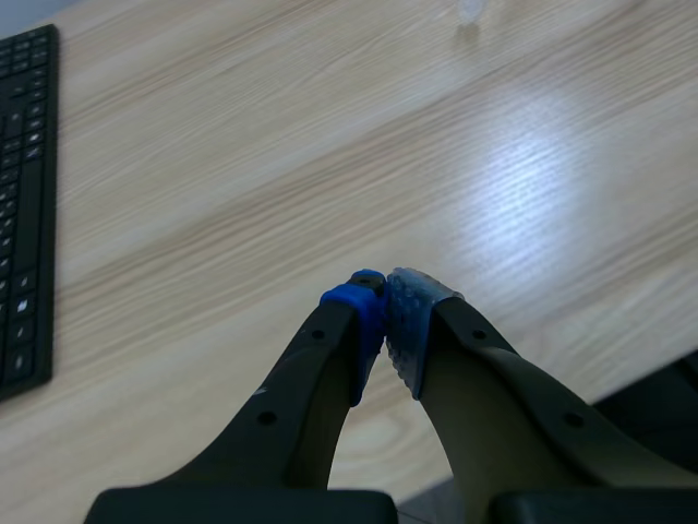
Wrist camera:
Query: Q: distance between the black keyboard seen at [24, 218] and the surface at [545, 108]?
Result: 36.6 centimeters
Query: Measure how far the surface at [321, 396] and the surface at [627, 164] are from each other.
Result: 23.0 centimeters
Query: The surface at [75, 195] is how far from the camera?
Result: 32.5 centimeters
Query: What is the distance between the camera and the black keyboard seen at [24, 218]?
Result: 30.8 centimeters
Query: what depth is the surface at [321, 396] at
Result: 8.1 centimeters
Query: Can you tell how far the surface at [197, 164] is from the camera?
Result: 31.0 centimeters
